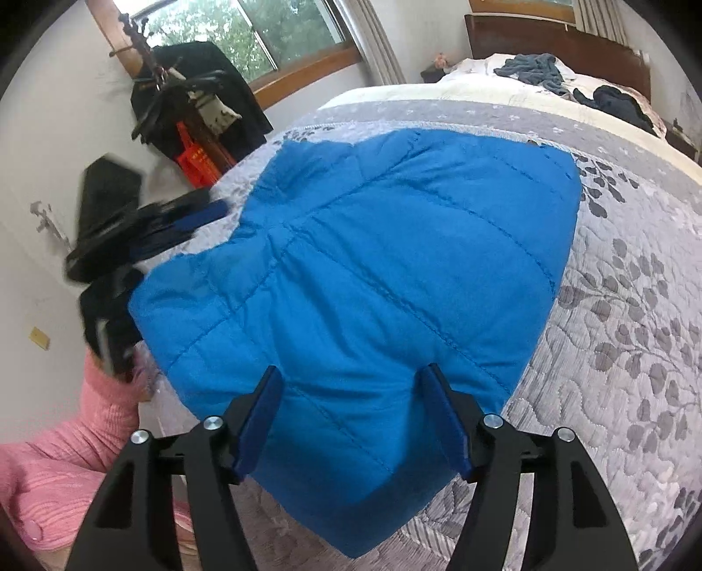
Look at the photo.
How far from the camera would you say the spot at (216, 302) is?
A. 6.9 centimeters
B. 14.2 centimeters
B. 14.2 centimeters
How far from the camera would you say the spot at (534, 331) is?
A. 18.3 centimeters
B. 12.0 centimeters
B. 12.0 centimeters
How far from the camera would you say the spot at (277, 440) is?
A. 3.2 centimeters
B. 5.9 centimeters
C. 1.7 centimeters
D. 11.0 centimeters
D. 11.0 centimeters
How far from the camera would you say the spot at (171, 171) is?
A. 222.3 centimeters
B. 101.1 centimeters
B. 101.1 centimeters
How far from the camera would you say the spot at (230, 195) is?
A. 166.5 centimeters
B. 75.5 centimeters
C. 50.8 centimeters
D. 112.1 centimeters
C. 50.8 centimeters
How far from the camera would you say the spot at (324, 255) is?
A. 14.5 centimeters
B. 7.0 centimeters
A. 14.5 centimeters
